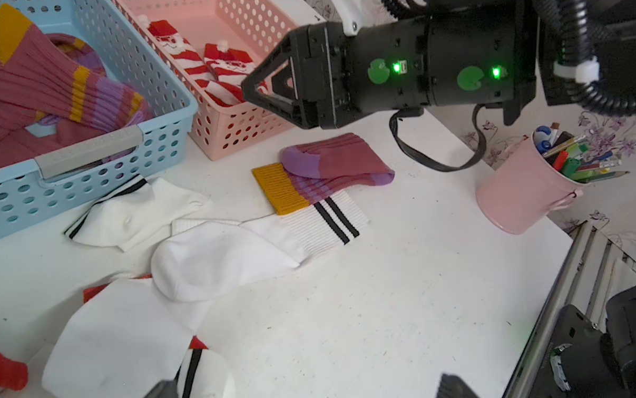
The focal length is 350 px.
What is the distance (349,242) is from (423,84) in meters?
0.23

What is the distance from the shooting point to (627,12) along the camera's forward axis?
0.17m

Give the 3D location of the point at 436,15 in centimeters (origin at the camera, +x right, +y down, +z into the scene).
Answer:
(7.1, -10.4, 21.4)

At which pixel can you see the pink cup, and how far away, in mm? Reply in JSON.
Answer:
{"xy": [517, 195], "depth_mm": 502}

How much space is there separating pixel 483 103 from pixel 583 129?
0.49m

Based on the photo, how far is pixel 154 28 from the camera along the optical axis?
19.76 inches

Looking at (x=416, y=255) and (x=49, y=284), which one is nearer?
(x=49, y=284)

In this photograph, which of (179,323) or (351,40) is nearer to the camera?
(351,40)

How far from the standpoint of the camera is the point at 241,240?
352 millimetres

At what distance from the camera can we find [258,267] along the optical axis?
0.35m

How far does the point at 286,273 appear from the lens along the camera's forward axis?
0.36m

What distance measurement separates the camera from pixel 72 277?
0.980ft

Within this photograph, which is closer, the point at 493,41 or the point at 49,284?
the point at 493,41

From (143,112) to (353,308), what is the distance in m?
0.28

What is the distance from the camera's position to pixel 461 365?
383 mm

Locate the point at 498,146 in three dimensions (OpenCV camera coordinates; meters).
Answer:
(0.345, -0.094, 0.687)

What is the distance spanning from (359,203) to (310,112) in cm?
23.0

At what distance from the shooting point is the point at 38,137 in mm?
347
